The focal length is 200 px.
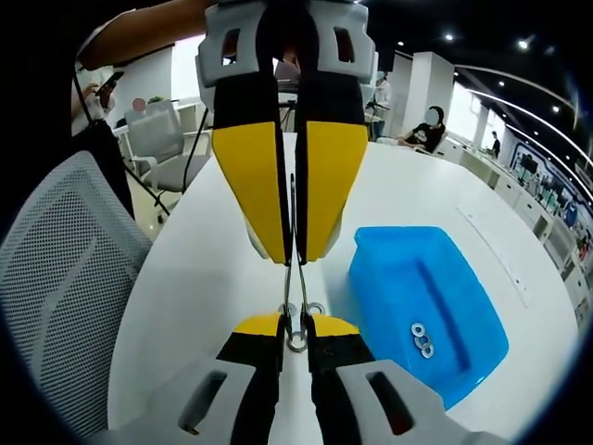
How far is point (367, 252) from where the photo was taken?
0.15 m

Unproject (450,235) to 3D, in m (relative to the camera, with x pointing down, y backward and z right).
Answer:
(0.017, -0.266, 0.265)

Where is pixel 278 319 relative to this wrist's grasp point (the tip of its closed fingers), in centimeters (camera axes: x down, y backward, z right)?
(-1.3, 3.2, -1.4)

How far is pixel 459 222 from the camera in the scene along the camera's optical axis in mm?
304

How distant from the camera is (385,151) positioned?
24.00 inches

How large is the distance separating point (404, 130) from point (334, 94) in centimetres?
470.3

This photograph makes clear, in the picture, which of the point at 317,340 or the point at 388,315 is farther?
the point at 388,315

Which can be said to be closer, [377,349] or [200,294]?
[377,349]

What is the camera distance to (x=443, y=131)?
63.85 inches

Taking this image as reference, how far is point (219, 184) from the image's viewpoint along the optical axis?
0.32 m

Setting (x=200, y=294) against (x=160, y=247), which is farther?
(x=160, y=247)

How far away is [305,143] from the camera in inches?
2.25

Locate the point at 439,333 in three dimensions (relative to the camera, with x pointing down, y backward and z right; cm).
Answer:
(10.6, -13.6, 14.0)

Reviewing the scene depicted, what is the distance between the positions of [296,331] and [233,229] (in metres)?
0.15

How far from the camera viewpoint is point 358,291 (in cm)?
17.1

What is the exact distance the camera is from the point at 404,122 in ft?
11.47

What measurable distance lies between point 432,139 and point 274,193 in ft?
8.04

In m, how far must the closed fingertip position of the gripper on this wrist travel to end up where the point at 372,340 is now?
0.07

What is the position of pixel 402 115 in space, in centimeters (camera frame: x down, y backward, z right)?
(-258.7, -357.2, 242.8)

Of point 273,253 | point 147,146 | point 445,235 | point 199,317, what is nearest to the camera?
point 273,253

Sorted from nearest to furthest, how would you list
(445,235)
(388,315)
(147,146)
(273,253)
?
(273,253), (388,315), (445,235), (147,146)

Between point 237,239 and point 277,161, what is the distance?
0.18 metres

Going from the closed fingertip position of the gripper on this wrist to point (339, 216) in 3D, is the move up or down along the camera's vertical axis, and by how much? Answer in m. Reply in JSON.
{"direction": "up", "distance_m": 0.065}

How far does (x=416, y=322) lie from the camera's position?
0.15m

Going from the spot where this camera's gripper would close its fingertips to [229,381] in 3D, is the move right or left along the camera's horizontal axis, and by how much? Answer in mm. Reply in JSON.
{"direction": "left", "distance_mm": 27}

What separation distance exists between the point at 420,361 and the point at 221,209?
0.30m

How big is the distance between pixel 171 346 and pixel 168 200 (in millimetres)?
1694
